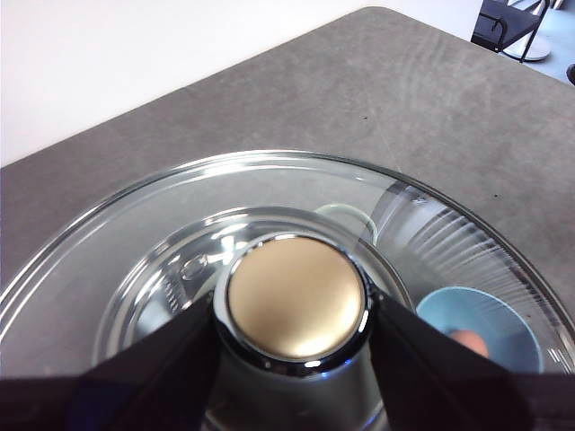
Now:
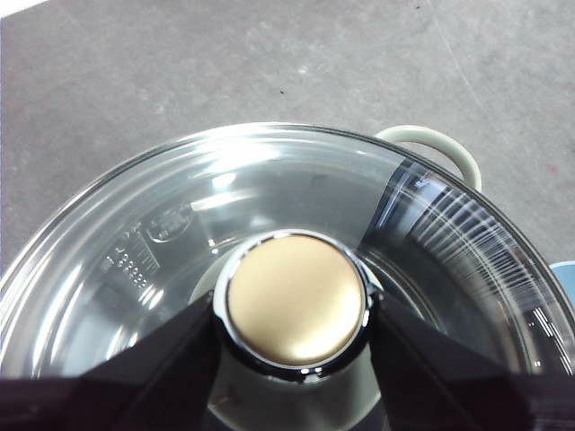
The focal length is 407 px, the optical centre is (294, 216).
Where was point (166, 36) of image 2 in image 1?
[186, 146]
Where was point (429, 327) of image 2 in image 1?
on the gripper
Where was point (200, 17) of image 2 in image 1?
[210, 132]
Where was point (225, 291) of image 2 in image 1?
moved
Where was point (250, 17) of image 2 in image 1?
[245, 131]
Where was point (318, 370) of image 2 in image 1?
moved
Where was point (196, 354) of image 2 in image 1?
on the gripper
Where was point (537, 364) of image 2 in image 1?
hidden
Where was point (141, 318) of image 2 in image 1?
hidden
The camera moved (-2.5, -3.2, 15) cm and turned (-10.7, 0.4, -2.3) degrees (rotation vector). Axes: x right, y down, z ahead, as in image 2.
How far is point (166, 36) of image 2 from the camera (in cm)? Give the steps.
Match in image 1: (186, 146)
Lens distortion: small
With the camera's turn undone = (186, 146) rotated by (10.7, -0.4, 2.3) degrees = (182, 59)
Disparity in y = 59 − 36 = 23 px
Pixels from centre = 59 − 216 = -157 px
Depth = (focal length × move down − pixels from centre × move ahead) ÷ disparity = (407 × (-3.2) − (-157) × 15) ÷ 23 = (-1302.4 − (-2355)) ÷ 23 = 1052.6 ÷ 23 = 45.8 cm
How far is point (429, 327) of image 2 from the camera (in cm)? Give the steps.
Match in image 1: it moves with the camera, so can't triangulate
Depth ≈ 10.0 cm
